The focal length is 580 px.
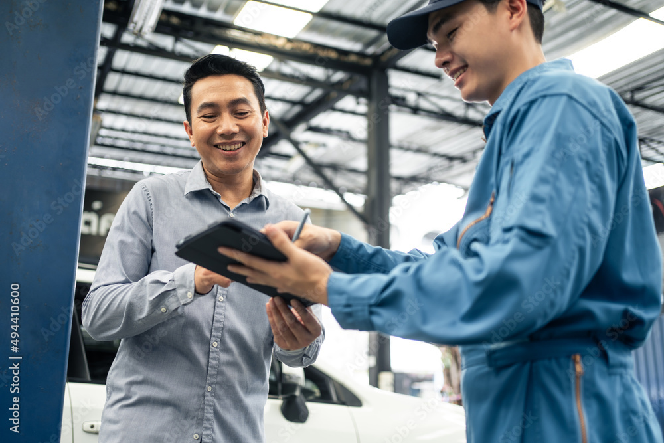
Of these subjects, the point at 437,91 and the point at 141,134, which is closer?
the point at 437,91

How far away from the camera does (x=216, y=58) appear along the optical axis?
193 cm

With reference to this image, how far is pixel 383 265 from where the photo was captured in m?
1.49

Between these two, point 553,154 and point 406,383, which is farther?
point 406,383

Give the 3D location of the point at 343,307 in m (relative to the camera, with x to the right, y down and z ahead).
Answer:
(0.02, 0.15, 1.00)

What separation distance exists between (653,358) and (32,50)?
9930 mm

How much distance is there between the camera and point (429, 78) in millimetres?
9703

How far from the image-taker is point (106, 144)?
525 inches

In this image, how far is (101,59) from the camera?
31.8ft

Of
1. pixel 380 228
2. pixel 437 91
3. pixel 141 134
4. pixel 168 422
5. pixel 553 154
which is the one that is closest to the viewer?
pixel 553 154

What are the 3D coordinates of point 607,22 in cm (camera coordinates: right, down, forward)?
(371, -268, 781)

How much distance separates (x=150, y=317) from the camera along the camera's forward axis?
59.9 inches

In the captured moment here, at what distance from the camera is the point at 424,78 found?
9758 millimetres

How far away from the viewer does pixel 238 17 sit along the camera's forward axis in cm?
782

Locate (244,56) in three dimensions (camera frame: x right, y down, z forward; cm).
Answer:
(-124, -234, 824)

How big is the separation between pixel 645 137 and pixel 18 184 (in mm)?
12664

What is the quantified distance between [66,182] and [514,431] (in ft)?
4.50

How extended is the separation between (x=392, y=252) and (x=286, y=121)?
10.3 meters

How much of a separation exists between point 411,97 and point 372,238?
144 inches

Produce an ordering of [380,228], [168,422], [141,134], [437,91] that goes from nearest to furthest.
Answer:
[168,422]
[380,228]
[437,91]
[141,134]

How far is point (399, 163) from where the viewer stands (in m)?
14.1

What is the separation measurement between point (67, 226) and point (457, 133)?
437 inches
